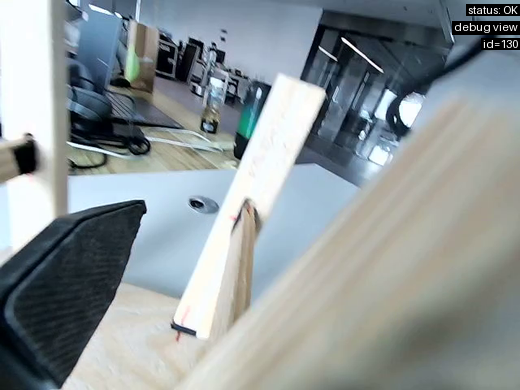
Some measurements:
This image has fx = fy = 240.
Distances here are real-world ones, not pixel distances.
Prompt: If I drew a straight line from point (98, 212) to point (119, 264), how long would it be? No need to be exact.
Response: roughly 2 cm

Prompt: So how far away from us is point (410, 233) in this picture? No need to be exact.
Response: Roughly 6 cm.

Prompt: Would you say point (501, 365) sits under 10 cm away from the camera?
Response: Yes

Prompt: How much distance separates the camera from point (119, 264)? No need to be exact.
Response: About 8 cm from the camera.

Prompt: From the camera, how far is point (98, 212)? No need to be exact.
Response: I'd estimate 7 cm.

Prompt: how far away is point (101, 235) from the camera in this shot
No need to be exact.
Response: Roughly 7 cm from the viewpoint.

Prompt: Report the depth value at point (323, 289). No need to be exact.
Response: Somewhere near 6 cm.

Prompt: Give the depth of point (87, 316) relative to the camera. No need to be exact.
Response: Close to 6 cm.

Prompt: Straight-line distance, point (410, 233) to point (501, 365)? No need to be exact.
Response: I get 3 cm.

